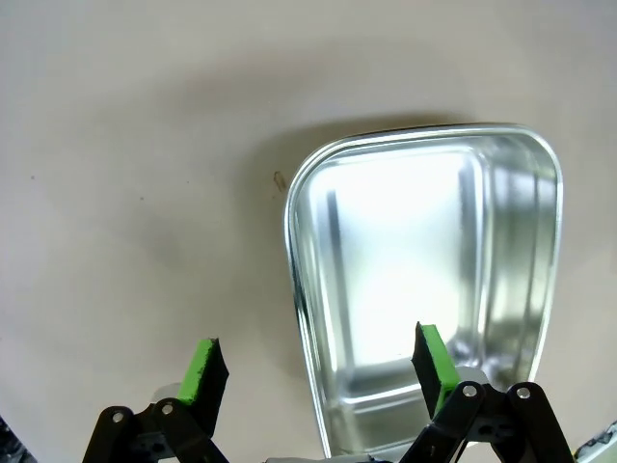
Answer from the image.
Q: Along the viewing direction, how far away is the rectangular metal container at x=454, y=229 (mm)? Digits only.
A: 188
